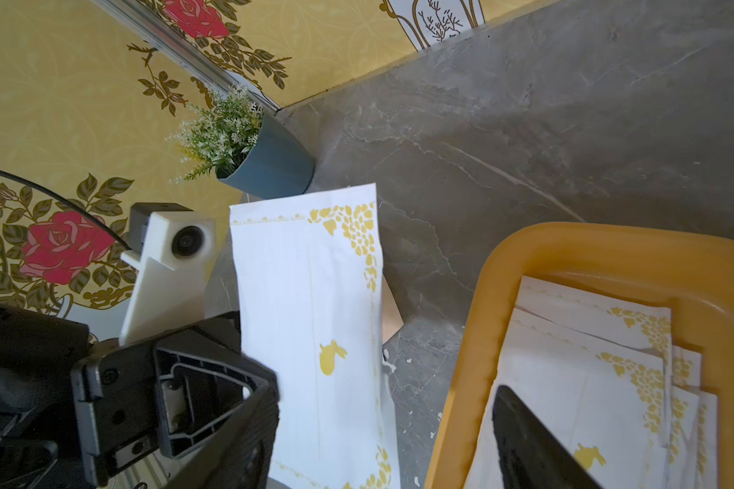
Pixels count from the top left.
Compared with the jaws, is the box at x=586, y=244 on the left or the right? Use a full sentence.
In this image, the box at x=586, y=244 sits on the gripper's right.
Going 30 cm along the direction the fingers point: short of the box at x=586, y=244 still? (Y/N)
N
